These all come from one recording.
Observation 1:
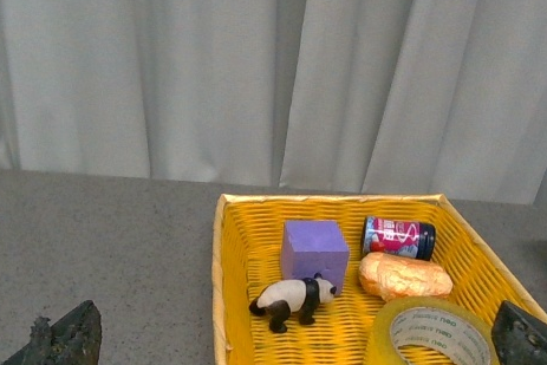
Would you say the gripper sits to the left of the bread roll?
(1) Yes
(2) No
(1)

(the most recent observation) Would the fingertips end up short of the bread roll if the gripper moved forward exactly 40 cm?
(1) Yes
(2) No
(2)

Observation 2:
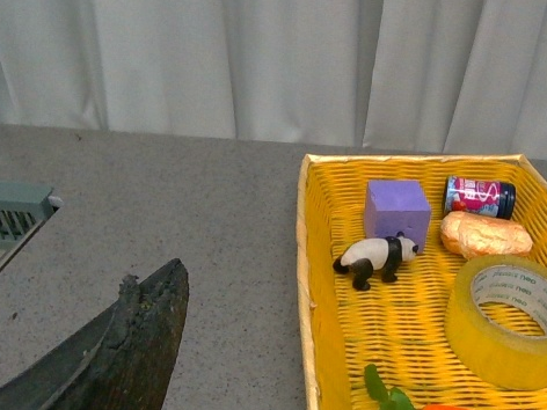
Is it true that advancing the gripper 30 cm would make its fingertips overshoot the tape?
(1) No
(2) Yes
(2)

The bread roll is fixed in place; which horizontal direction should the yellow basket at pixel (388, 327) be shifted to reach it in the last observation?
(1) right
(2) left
(1)

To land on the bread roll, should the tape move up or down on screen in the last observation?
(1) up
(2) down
(1)

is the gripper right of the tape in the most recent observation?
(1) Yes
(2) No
(2)

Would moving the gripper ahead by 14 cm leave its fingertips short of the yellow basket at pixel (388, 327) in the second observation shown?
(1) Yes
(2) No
(1)

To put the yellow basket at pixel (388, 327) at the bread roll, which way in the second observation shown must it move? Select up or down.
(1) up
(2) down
(1)

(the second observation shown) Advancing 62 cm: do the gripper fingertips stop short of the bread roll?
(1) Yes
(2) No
(2)

